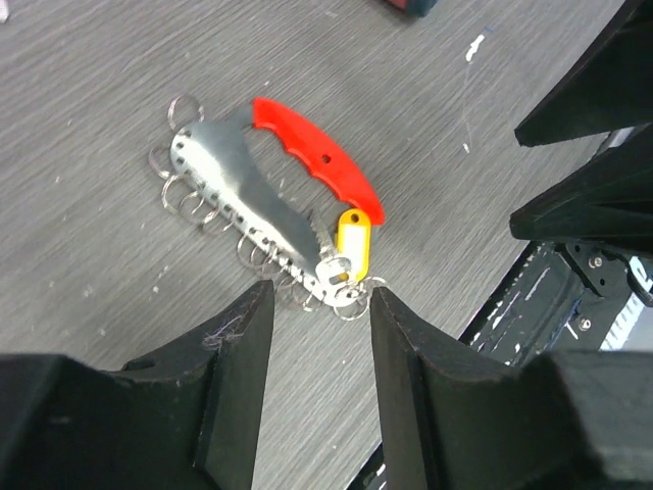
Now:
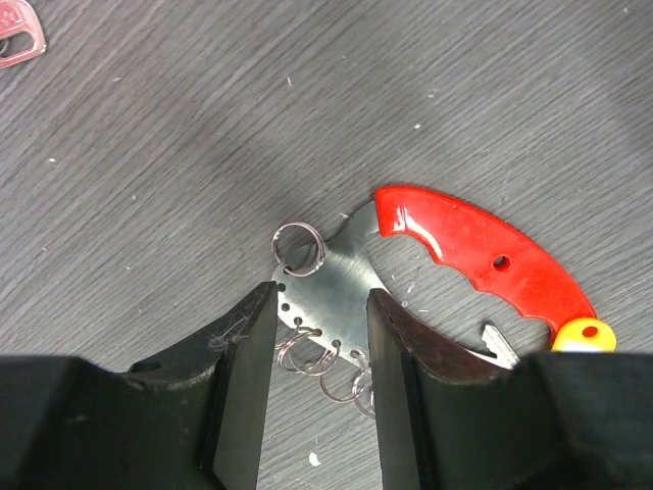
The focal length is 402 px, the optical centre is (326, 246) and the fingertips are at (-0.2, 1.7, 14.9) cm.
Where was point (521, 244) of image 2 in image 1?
[338, 151]
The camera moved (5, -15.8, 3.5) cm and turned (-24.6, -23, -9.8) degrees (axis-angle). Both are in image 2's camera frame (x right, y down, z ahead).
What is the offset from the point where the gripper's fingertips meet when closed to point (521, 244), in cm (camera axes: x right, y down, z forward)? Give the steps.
In image 1: (338, 151)
Lens distortion: small
Without the rotation = (338, 151) rotated by (24.6, 23, 9.8) degrees = (582, -75)
Parallax in y = -75 - 244 = -319 px
Pixels from centre = -75 - 246 = -321 px
Depth = (focal length * move down - pixels from centre * move ahead) / parallax = (402 * (-15.8) - (-321) * 3.5) / (-319) = (-6351.6 - (-1123.5)) / (-319) = -5228.1 / (-319) = 16.4 cm
Right of the camera = (x - centre x) * depth / focal length = (521 - 326) * 16.4 / 402 = 8.0 cm
Down from the camera = (y - centre y) * depth / focal length = (244 - 246) * 16.4 / 402 = -0.1 cm
Offset = (right, down, depth) - fingertips = (8.0, -0.1, 16.4) - (-0.2, 1.7, 14.9) = (8.2, -1.8, 1.5) cm
Between the fingers? no
